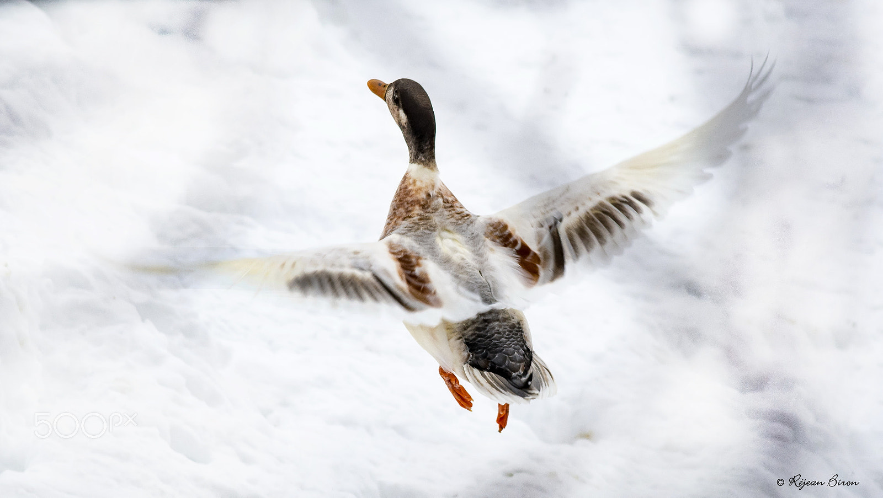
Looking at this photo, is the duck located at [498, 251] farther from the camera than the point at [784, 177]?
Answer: no
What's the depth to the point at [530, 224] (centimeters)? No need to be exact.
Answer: I'd say 130 cm.
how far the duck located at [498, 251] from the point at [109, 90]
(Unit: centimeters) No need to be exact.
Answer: 86 cm or so.
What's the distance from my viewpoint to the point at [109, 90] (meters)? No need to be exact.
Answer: 1.74 m from the camera.
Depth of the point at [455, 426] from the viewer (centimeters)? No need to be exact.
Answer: It's 139 cm away.
